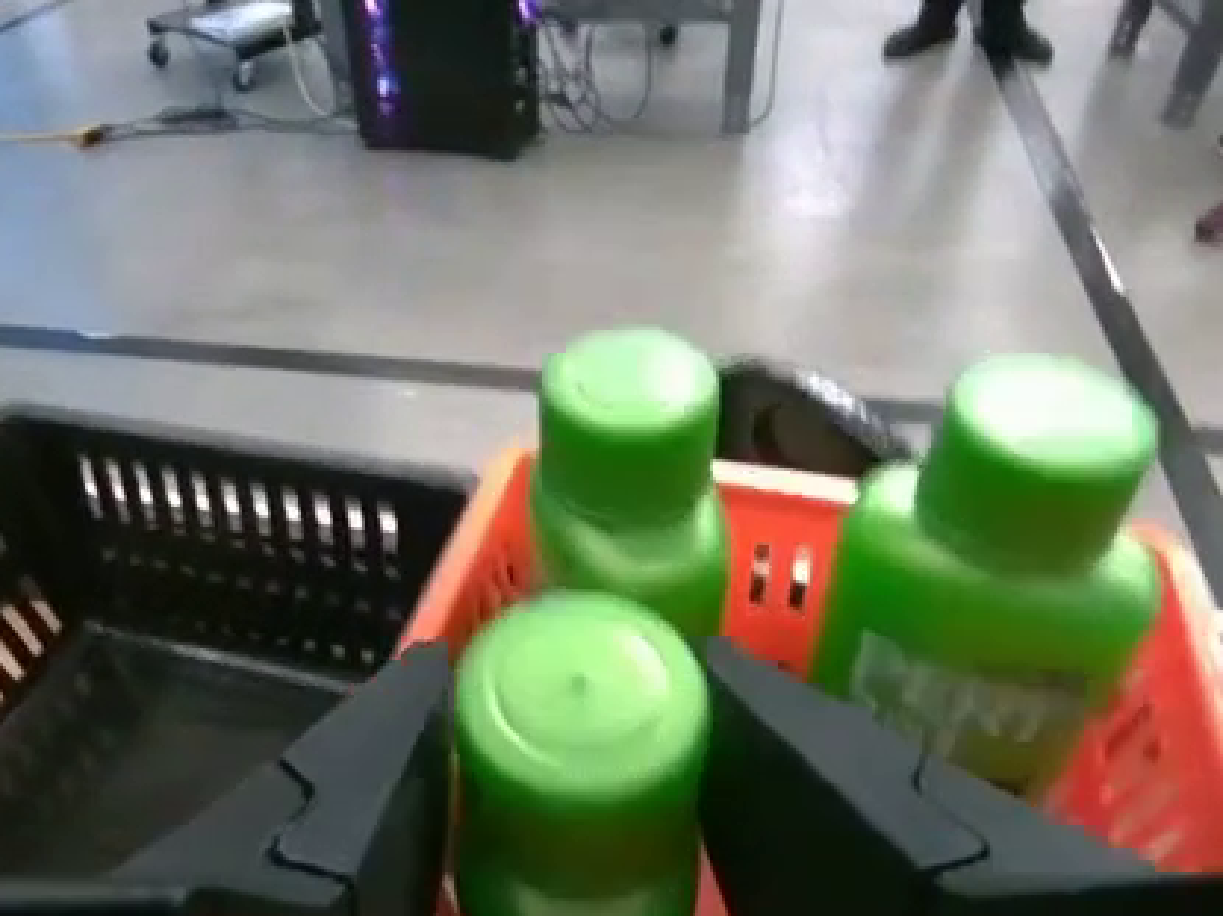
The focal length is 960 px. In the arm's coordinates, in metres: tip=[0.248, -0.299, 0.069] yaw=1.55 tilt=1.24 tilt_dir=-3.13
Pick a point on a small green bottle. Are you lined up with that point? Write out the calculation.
Small green bottle: at (579, 708)
Going straight down, the gripper lands at: (580, 667)
Error right in the image: about -0.001 m
Error up in the image: about -0.017 m
Image right, in the arm's axes = (cos(yaw), sin(yaw)) = (cos(1.55), sin(1.55)) = (0.021, 1.000)
Image up, in the arm's axes = (-sin(yaw), cos(yaw)) = (-1.000, 0.021)
Move = error right * image right + error up * image up = -0.001 * (0.021, 1.000) + (-0.017) * (-1.000, 0.021) = (0.017, -0.001) m
Goal = tip + move = (0.248, -0.299) + (0.017, -0.001) = (0.265, -0.300) m
Distance to move = sqrt(0.017^2 + (-0.001)^2) = 0.017 m
Lined up (within 0.02 m)? 0.017 < 0.02, so yes
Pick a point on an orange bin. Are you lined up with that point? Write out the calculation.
Orange bin: at (1162, 787)
Going straight down, the gripper lands at: (580, 667)
Error right in the image: about 0.080 m
Error up in the image: about 0.004 m
Image right, in the arm's axes = (cos(yaw), sin(yaw)) = (cos(1.55), sin(1.55)) = (0.021, 1.000)
Image up, in the arm's axes = (-sin(yaw), cos(yaw)) = (-1.000, 0.021)
Move = error right * image right + error up * image up = 0.080 * (0.021, 1.000) + 0.004 * (-1.000, 0.021) = (-0.002, 0.080) m
Goal = tip + move = (0.248, -0.299) + (-0.002, 0.080) = (0.246, -0.219) m
Distance to move = sqrt((-0.002)^2 + 0.080^2) = 0.080 m
Lined up (within 0.02 m)? 0.080 >= 0.02, so no
